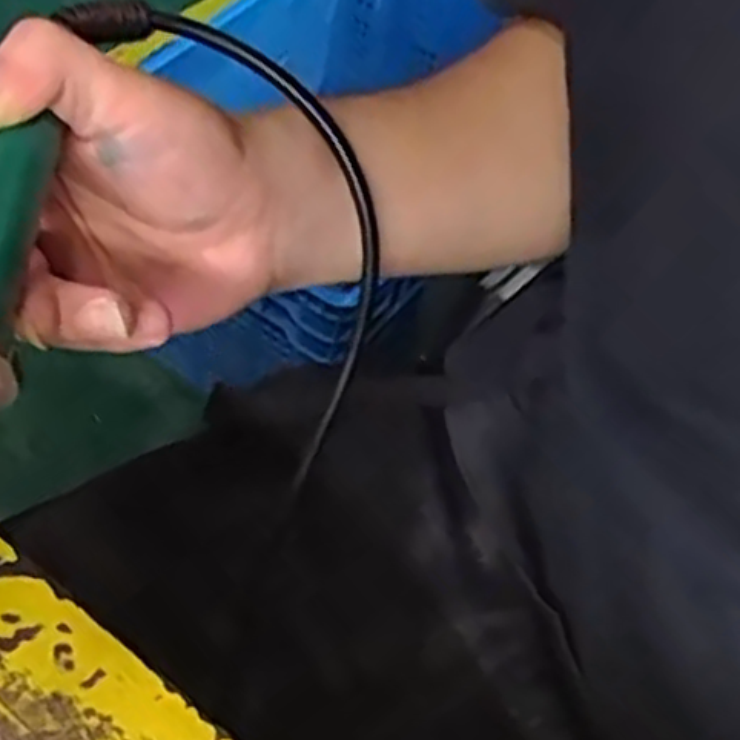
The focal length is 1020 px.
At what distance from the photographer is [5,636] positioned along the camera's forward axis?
25.6 cm

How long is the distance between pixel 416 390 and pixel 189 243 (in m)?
0.185

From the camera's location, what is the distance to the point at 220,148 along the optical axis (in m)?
0.305

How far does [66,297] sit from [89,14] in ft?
0.327

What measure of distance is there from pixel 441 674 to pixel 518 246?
171 millimetres

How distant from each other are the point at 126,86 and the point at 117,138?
0.046 feet

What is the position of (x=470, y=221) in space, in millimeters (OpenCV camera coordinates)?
(36, -55, 404)

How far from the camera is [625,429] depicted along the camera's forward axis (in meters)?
0.355

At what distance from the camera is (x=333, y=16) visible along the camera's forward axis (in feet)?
4.523

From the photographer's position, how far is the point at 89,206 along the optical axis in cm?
31.7

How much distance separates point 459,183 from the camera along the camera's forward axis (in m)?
0.395

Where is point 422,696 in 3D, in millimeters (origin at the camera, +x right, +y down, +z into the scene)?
(21, 131, 405)

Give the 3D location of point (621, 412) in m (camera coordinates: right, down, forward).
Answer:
(0.082, 0.015, 0.354)

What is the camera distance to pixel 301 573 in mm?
459

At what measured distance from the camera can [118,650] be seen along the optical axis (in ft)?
0.845

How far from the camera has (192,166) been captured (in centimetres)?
29.9
